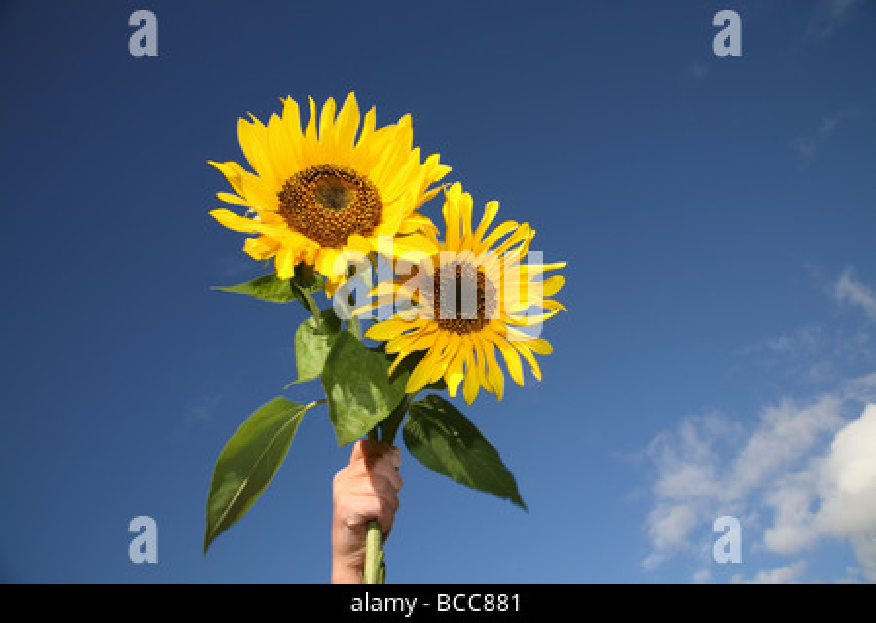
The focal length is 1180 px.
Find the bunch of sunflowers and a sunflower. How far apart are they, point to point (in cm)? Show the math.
Bunch of sunflowers: pixel (384, 285), depth ≈ 90.4 cm
Sunflower: pixel (326, 187), depth ≈ 92.9 cm
Gap across the image ≈ 9.0 cm
Depth gap = 92.9 - 90.4 = 2.5 cm
Total distance = √(gap across the image² + depth gap²) = √(9.0² + 2.5²) = 9.3 cm
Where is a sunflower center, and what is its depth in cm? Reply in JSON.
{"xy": [329, 205], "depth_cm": 91.9}
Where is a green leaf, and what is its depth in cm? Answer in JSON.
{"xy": [250, 462], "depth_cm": 89.9}
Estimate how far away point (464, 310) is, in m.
0.918
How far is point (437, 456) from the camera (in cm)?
92.4
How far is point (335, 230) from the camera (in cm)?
90.4
